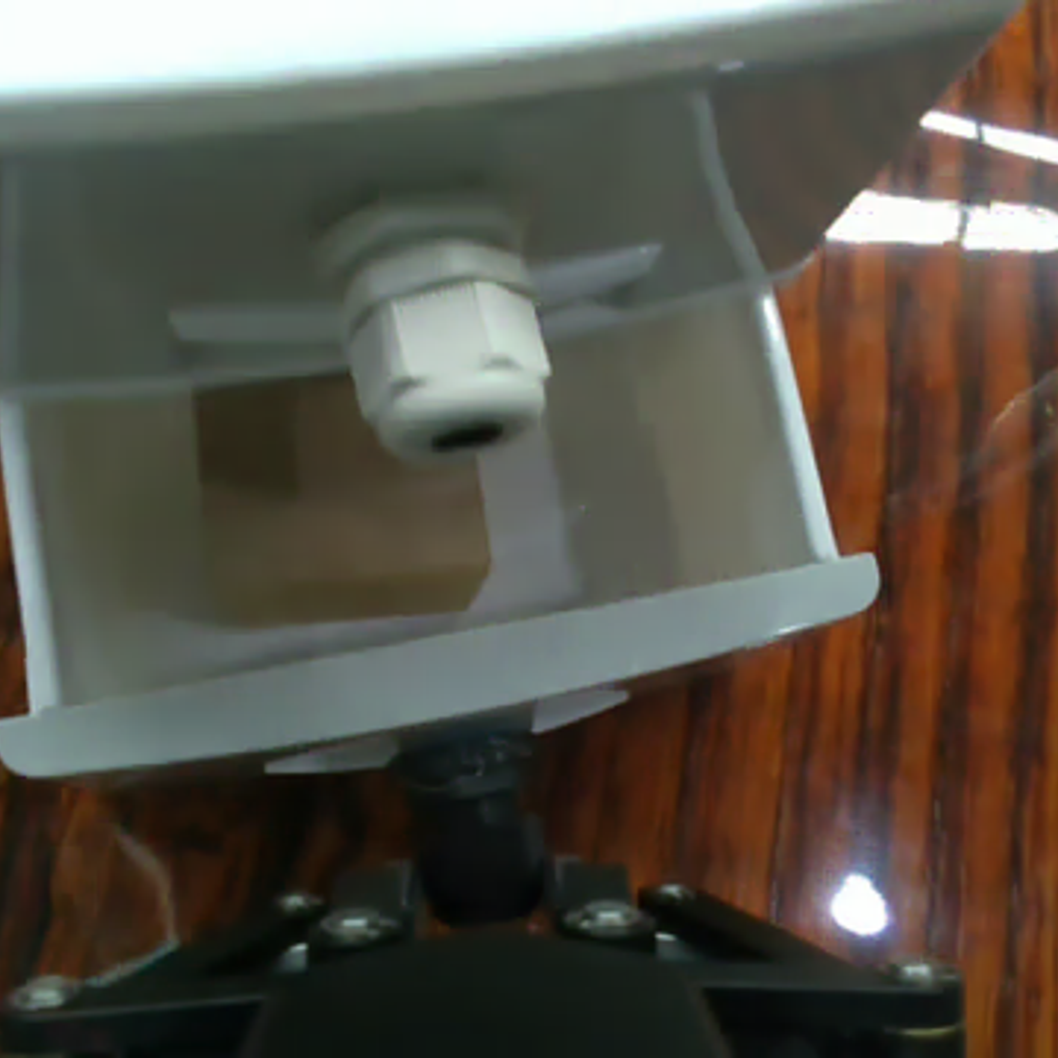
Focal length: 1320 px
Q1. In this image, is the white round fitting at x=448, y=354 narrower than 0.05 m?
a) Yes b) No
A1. a)

